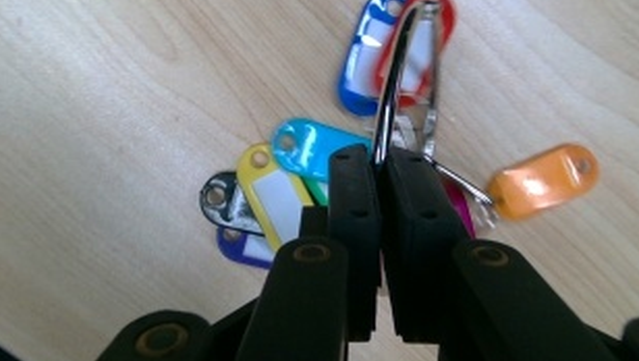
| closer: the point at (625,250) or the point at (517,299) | The point at (517,299) |
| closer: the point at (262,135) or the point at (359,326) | The point at (359,326) |
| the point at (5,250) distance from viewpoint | 180mm |
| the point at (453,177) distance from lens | 183mm |
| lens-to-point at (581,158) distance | 188mm |
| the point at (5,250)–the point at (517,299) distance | 190mm |
